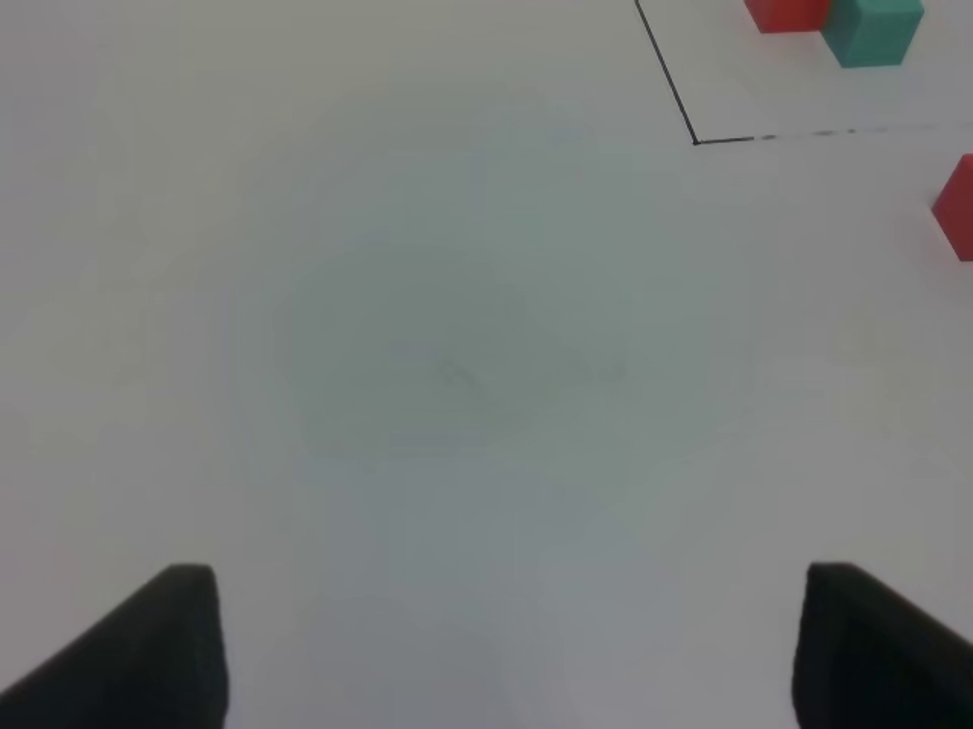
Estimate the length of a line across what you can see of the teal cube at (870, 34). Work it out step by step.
Actual size ≈ 5.3 cm
Edge pixels: (823, 34), (914, 34)
Size in the image = 914 - 823 = 91 px
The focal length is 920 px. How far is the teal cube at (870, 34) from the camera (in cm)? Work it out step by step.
Depth = focal length · actual size / size in the image = 920 · 5.3 / 91 = 53.6 cm
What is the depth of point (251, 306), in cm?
43.8
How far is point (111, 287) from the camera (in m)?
0.442
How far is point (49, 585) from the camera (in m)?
0.350
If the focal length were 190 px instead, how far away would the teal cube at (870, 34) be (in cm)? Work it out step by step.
Depth = focal length · actual size / size in the image = 190 · 5.3 / 91 = 11.1 cm
